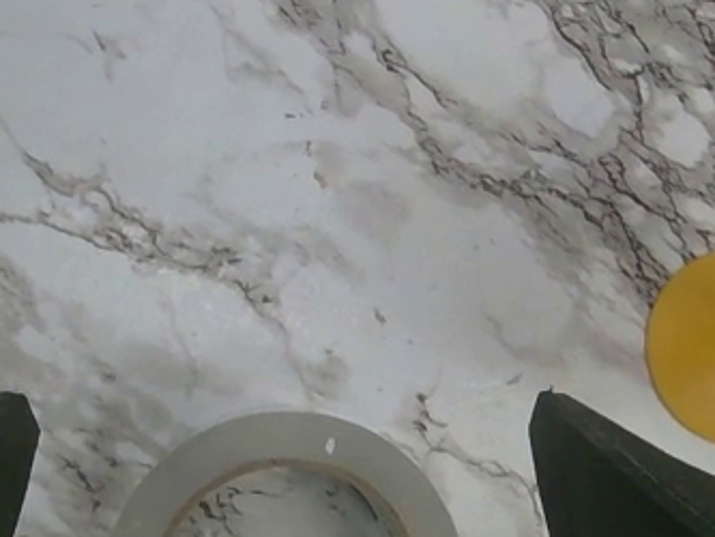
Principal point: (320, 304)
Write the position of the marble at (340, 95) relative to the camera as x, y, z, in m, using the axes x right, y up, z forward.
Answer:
[0.007, 0.078, 0.313]
